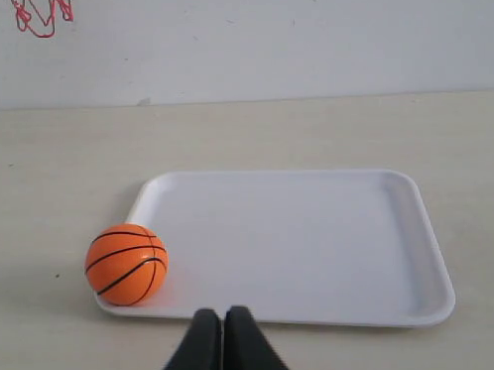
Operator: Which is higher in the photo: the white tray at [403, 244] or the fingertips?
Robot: the white tray at [403, 244]
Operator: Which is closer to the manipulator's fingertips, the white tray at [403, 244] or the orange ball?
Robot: the orange ball
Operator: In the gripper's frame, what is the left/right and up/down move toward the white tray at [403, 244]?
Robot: right: 14.7 cm and down: 8.8 cm
